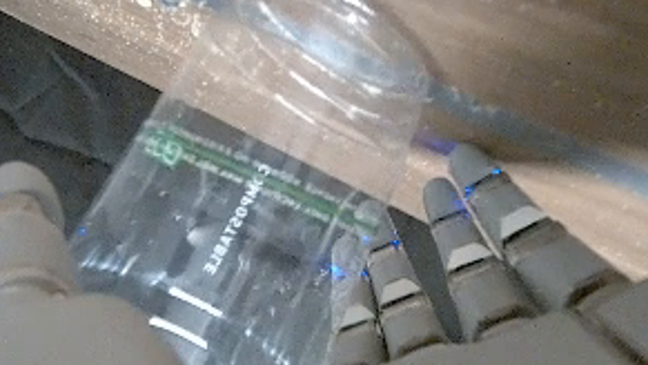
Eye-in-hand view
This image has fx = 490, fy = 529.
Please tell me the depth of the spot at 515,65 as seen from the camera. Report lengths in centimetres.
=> From where the picture was taken, the spot at 515,65 is about 11.5 cm away.
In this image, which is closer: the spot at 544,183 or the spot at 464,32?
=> Between the spot at 544,183 and the spot at 464,32, the lens is nearest to the spot at 464,32.
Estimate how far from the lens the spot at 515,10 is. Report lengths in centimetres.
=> The camera depth at the spot at 515,10 is 9.7 cm.
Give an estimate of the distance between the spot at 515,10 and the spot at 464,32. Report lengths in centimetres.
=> Going straight from the spot at 515,10 to the spot at 464,32 covers 1.8 cm.
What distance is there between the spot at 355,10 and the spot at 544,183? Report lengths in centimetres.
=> Straight-line distance, the spot at 355,10 to the spot at 544,183: 9.7 cm.
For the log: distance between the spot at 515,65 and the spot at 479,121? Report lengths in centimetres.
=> As the crow flies, the spot at 515,65 to the spot at 479,121 is 4.1 cm.
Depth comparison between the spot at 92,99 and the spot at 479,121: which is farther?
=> Of the two, the spot at 92,99 and the spot at 479,121, the farther is the spot at 92,99.
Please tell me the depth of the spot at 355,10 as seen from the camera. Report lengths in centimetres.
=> The spot at 355,10 appears at a camera distance of 12.2 cm.
